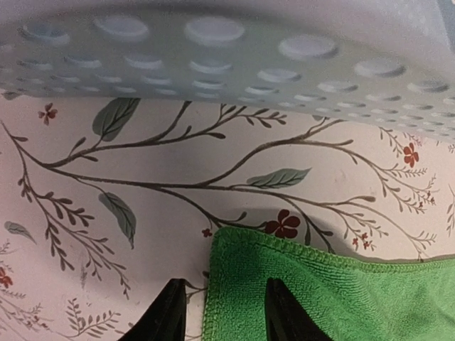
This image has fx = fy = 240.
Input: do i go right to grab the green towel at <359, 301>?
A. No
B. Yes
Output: B. Yes
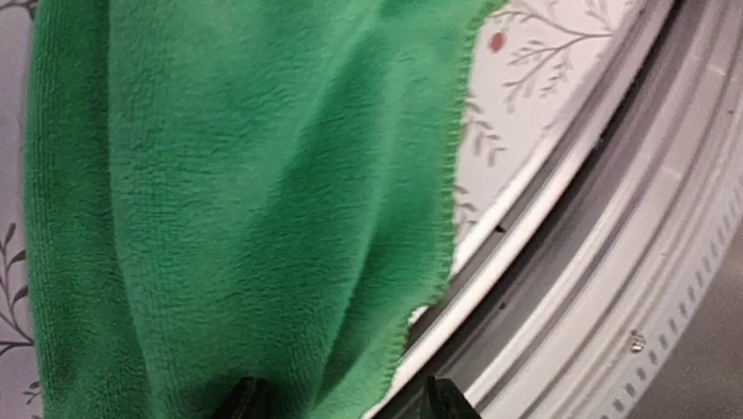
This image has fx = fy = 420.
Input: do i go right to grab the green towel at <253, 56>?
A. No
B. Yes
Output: A. No
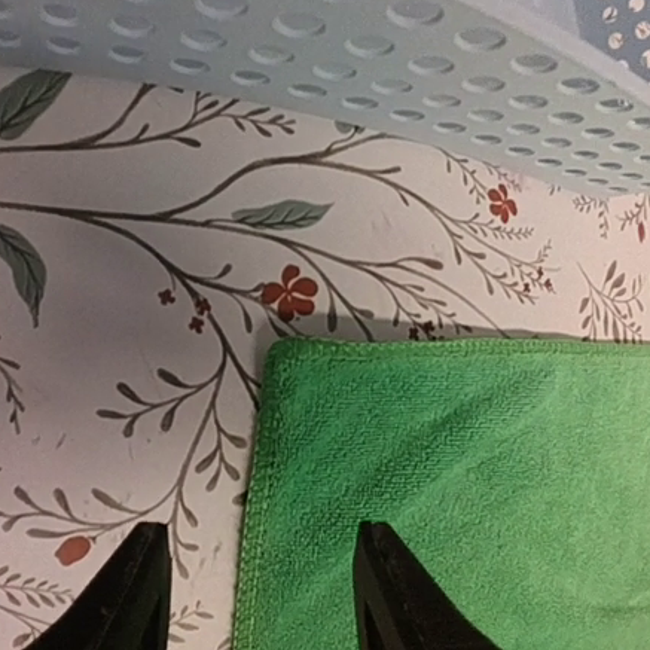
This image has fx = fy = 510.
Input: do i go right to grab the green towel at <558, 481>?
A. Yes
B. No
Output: A. Yes
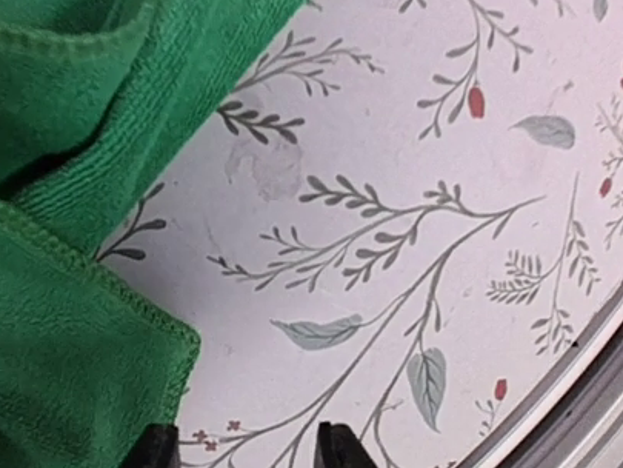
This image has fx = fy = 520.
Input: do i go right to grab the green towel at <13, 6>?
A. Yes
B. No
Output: B. No
